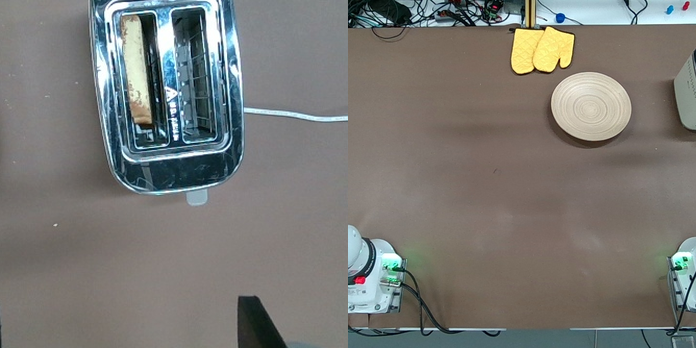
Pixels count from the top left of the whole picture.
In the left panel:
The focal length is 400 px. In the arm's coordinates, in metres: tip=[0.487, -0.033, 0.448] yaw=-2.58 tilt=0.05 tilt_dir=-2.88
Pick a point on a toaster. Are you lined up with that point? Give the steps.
Toaster: pixel (167, 72)
Where the gripper would land: (122, 180)
Error right in the image ≈ 0.049 m
Error up in the image ≈ 0.114 m
Image right, in the arm's axes = (cos(yaw), sin(yaw)) = (cos(-2.58), sin(-2.58)) = (-0.846, -0.533)
Image up, in the arm's axes = (-sin(yaw), cos(yaw)) = (0.533, -0.846)
Move = error right × image right + error up × image up = 0.049 × (-0.846, -0.533) + 0.114 × (0.533, -0.846) = (0.019, -0.123) m
New position = tip + move = (0.487, -0.033) + (0.019, -0.123) = (0.506, -0.156) m
Distance to move = √(0.019² + (-0.123)²) = 0.124 m
Lined up (within 0.02 m)? 0.124 ≥ 0.02, so no
